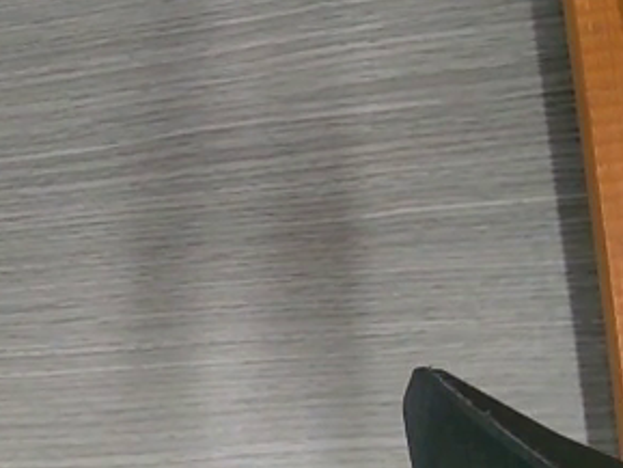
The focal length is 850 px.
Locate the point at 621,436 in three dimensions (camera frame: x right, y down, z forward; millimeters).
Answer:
(84, 56, 244)

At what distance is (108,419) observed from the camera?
270mm

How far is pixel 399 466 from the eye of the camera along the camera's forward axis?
266 millimetres

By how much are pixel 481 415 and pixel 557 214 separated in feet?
0.504

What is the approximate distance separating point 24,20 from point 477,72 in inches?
5.68

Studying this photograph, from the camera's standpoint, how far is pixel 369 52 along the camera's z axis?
266 mm

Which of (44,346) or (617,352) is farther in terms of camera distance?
(44,346)

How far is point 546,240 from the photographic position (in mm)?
264

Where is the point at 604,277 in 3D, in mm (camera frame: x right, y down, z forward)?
(78, 12, 243)

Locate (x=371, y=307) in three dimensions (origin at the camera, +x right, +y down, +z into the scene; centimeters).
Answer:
(1.8, 2.3, 26.6)

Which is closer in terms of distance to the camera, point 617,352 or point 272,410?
point 617,352

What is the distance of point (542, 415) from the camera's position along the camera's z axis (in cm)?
26.3

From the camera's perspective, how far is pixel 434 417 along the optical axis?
0.138 m

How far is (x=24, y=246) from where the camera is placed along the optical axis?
0.271 metres

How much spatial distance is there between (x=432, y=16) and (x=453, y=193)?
53mm

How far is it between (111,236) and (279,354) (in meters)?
0.066

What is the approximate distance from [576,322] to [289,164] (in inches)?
3.82

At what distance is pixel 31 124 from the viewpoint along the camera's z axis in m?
0.271

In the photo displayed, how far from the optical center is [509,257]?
26.4 centimetres

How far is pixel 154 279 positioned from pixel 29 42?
0.089 meters
